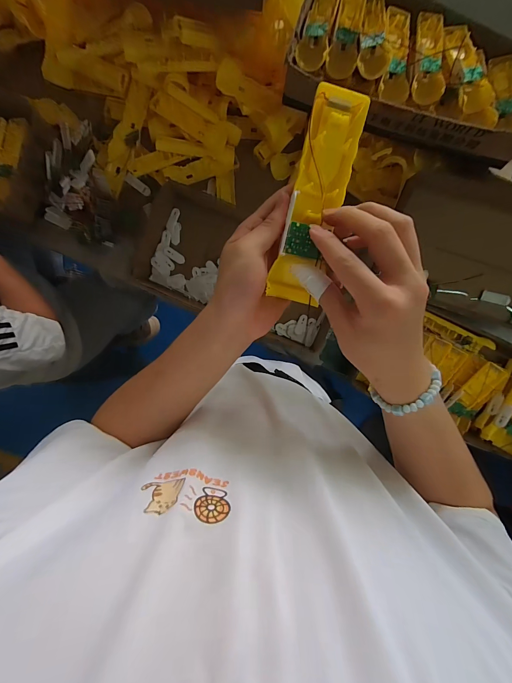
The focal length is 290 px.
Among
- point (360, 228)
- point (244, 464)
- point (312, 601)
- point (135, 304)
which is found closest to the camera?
point (312, 601)

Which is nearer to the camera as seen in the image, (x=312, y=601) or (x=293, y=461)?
(x=312, y=601)

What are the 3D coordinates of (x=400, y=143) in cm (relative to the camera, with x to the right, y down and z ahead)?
(28.0, -38.5, 57.2)

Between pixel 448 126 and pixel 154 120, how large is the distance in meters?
0.566

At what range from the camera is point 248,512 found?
206 millimetres

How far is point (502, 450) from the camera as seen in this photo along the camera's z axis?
638 mm

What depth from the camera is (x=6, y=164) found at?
600mm

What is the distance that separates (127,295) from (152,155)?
0.395m

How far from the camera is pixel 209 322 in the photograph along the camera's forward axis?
25.9 centimetres

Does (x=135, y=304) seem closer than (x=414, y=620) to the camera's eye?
No

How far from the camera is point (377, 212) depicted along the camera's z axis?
0.218 metres

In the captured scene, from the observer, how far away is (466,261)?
0.609 m

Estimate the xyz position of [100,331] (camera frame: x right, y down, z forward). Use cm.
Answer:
(-45.6, -2.9, 86.4)

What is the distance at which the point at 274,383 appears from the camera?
0.408 meters

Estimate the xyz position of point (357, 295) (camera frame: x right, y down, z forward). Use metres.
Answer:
(0.071, -0.032, 0.204)

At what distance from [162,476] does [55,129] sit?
2.566 ft

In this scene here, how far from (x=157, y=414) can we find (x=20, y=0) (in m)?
0.879

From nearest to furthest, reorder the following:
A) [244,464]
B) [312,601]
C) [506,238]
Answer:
[312,601]
[244,464]
[506,238]

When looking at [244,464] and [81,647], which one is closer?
[81,647]

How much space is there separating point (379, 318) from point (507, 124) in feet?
1.903

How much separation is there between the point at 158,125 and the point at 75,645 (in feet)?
2.590

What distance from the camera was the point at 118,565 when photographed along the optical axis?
160 millimetres

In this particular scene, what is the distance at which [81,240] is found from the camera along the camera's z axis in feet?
2.094
